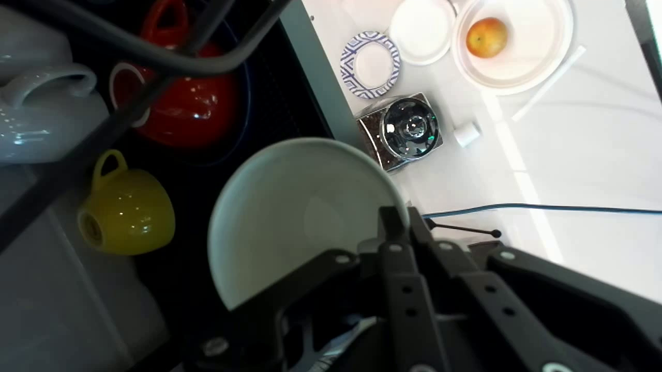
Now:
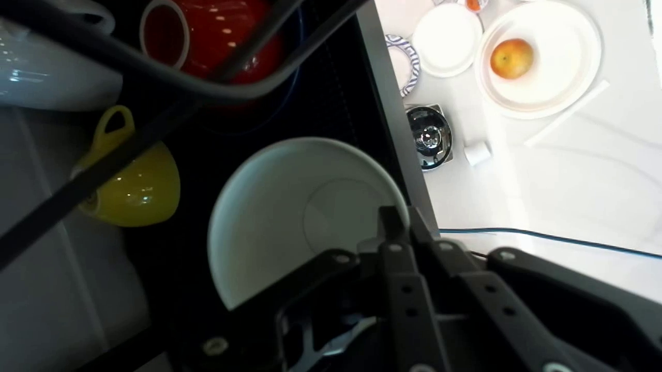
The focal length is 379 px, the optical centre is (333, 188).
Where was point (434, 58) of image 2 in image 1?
[412, 48]
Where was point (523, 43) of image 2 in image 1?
[495, 21]
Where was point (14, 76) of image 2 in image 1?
[18, 139]
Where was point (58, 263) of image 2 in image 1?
[80, 294]
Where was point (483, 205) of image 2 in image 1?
[481, 184]
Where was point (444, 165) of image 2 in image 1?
[436, 150]
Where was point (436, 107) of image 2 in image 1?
[419, 96]
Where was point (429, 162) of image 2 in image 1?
[422, 149]
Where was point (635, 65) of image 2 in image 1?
[609, 26]
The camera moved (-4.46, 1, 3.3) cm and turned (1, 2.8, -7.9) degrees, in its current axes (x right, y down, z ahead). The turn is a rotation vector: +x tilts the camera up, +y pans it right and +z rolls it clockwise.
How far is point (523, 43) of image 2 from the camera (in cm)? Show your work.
Match in image 1: (495, 21)
Lens distortion: small
Corrected for the turn = (495, 21) rotated by (-1, -2.8, 7.9) degrees = (493, 54)
Shift in x = 493 - 523 = -30 px
Pixels from centre = 493 - 333 = 160 px
Depth = (focal length * move right - pixels from centre * move ahead) / shift = (379 * (-4.46) - 160 * 3.3) / (-30) = (-1690.34 - 528) / (-30) = -2218.34 / (-30) = 73.9 cm
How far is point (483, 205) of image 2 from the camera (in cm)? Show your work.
Match in image 1: (481, 184)
Lens distortion: small
Corrected for the turn = (481, 184) rotated by (-1, -2.8, 7.9) degrees = (459, 209)
Shift in x = 459 - 483 = -24 px
Pixels from centre = 459 - 333 = 126 px
Depth = (focal length * move right - pixels from centre * move ahead) / shift = (379 * (-4.46) - 126 * 3.3) / (-24) = (-1690.34 - 415.8) / (-24) = -2106.14 / (-24) = 87.8 cm
